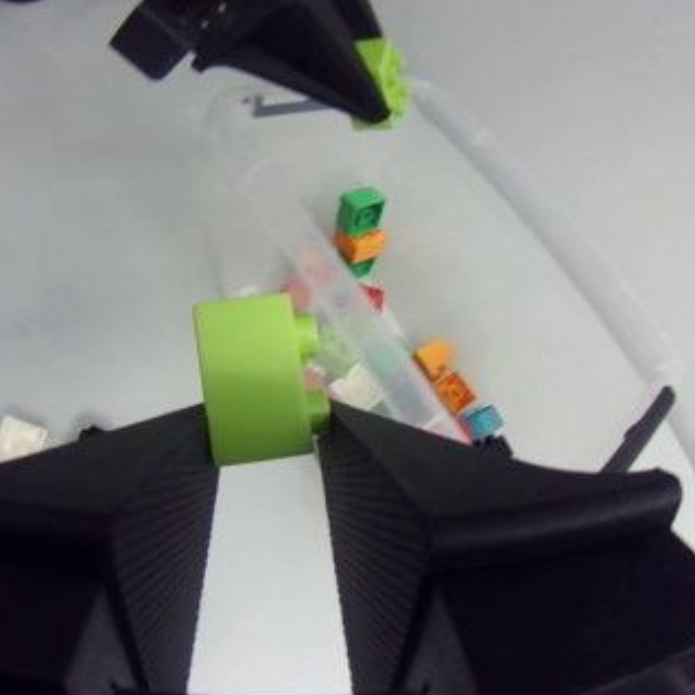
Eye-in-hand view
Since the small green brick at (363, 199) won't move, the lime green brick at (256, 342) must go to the right in the image to meet it.
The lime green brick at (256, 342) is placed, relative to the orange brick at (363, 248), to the left in this shot.
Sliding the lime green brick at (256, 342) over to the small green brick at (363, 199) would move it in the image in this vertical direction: up.
